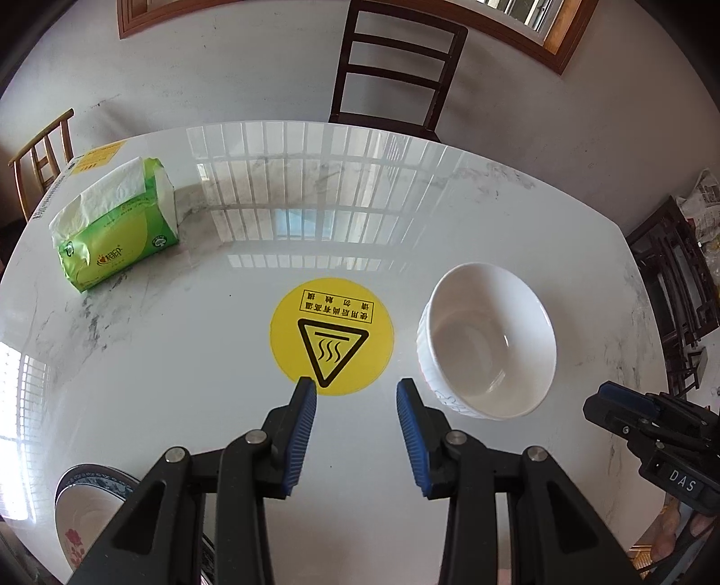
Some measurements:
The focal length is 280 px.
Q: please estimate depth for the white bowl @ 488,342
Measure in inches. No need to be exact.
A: ~9 in
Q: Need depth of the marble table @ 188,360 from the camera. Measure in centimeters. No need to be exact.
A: ~19 cm
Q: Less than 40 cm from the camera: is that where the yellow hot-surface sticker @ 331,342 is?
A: yes
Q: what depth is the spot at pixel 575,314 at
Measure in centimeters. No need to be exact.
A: ~28 cm
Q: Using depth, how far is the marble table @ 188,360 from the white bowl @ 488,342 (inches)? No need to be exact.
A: ~10 in
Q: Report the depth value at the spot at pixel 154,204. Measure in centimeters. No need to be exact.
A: ~18 cm
